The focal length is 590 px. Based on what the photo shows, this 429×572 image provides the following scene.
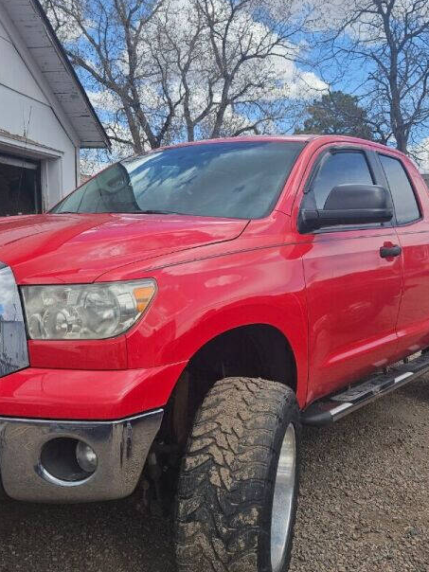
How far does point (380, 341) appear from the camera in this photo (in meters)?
3.44

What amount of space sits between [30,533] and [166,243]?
63.2 inches

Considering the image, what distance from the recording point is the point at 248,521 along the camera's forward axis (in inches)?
80.1

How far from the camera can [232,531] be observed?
6.64 ft

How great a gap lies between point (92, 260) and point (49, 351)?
0.34 m

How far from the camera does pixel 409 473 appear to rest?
3.54 m

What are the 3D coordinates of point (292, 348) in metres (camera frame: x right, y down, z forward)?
(0.35, 0.29, 2.66)

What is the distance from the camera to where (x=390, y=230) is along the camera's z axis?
3.67 m

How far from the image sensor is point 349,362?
3165mm

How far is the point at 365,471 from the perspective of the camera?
3578mm

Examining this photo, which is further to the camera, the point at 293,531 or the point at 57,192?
the point at 57,192

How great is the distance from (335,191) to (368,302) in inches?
30.6

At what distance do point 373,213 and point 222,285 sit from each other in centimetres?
97

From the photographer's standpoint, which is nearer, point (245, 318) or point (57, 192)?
point (245, 318)

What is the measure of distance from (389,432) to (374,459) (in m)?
0.59

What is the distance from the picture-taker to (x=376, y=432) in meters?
4.29

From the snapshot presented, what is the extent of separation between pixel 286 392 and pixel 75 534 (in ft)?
4.27

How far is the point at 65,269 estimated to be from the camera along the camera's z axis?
2.02 metres

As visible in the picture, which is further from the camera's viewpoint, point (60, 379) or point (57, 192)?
point (57, 192)

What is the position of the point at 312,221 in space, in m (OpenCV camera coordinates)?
(0.46, -0.30, 2.76)

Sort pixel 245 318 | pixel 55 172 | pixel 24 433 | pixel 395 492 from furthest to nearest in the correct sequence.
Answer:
pixel 55 172 > pixel 395 492 > pixel 245 318 > pixel 24 433

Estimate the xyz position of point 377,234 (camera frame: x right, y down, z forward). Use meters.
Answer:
(0.97, -0.30, 3.47)

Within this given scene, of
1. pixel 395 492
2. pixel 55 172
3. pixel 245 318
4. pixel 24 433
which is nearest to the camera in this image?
pixel 24 433
